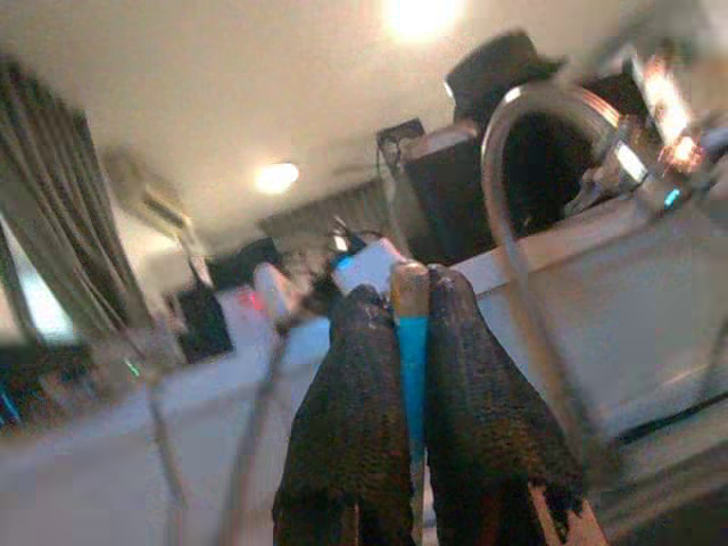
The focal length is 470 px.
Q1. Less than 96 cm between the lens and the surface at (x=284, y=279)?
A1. Yes.

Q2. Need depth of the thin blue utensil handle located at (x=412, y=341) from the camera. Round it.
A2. 8 cm.

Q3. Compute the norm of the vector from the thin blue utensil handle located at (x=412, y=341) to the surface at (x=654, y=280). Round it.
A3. 51 cm.

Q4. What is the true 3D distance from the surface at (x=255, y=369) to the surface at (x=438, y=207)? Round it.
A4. 31 cm.

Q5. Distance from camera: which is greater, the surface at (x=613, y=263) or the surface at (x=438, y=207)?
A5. The surface at (x=438, y=207).

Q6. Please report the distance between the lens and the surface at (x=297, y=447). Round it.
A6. 6 cm.

